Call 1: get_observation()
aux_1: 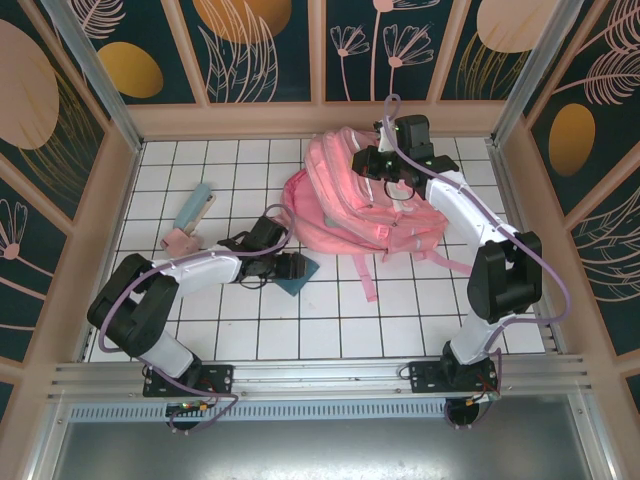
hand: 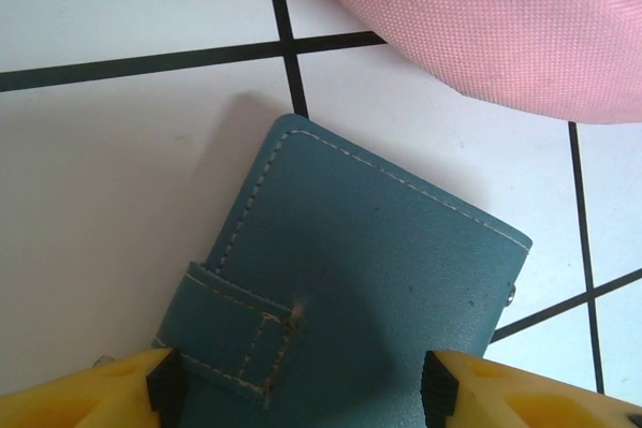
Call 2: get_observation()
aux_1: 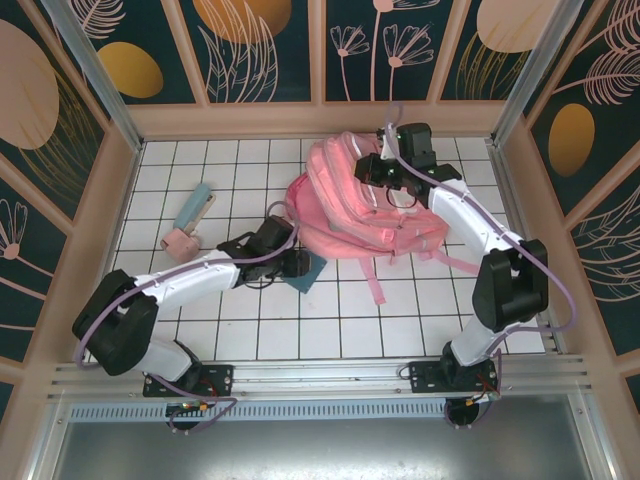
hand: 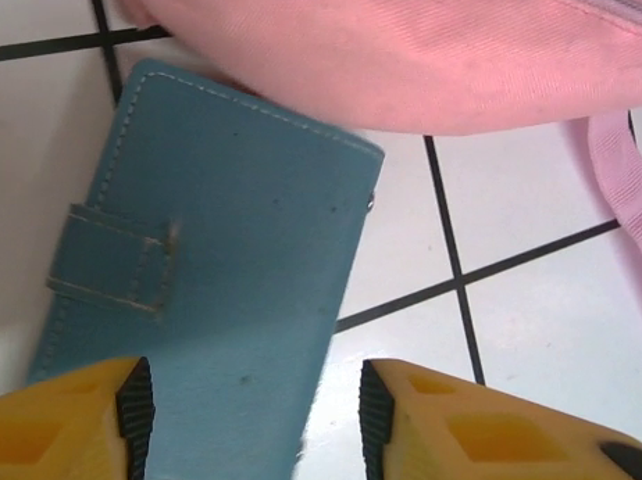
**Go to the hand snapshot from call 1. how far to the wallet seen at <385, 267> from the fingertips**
3.2 cm

